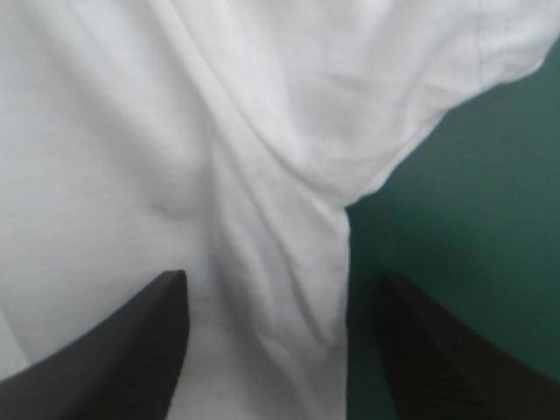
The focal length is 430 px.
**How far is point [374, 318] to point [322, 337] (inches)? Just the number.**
0.6

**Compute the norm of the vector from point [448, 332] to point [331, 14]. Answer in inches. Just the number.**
3.1

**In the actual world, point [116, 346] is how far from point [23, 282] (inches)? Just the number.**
2.3

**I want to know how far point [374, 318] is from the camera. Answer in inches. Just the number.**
4.9

